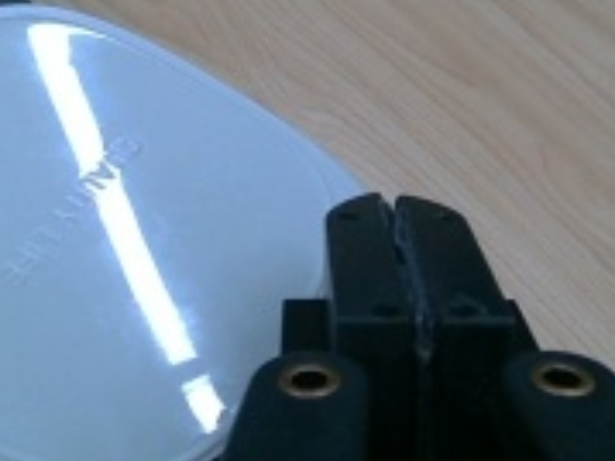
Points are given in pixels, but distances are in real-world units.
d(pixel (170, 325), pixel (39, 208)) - 30 millimeters
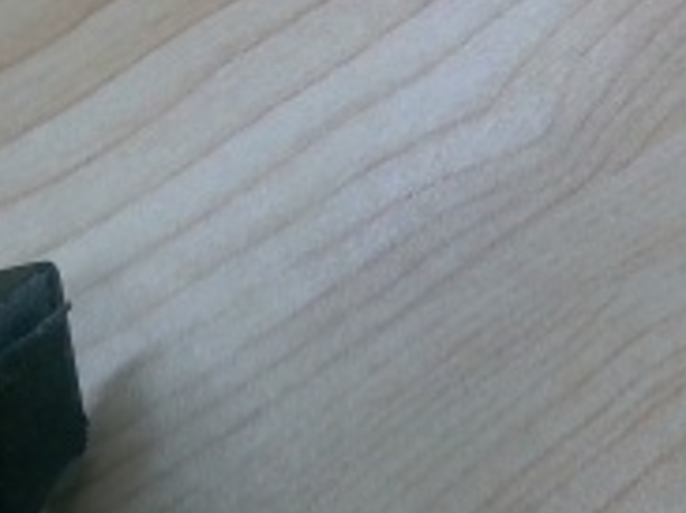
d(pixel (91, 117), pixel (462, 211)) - 55 millimeters
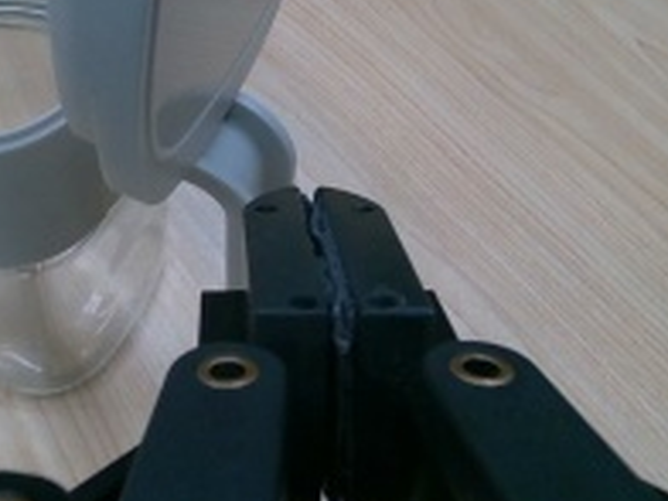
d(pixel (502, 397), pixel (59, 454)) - 155 millimeters
